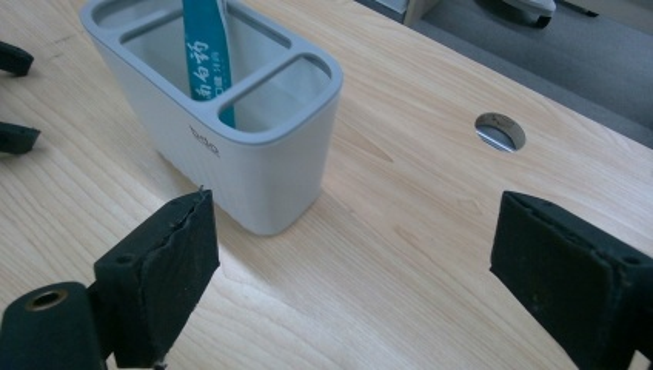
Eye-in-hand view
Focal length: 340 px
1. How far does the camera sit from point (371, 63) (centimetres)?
Around 35.7 centimetres
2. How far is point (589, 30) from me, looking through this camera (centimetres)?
Around 152.0 centimetres
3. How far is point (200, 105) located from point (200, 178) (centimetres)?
Around 8.3 centimetres
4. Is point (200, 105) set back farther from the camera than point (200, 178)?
No
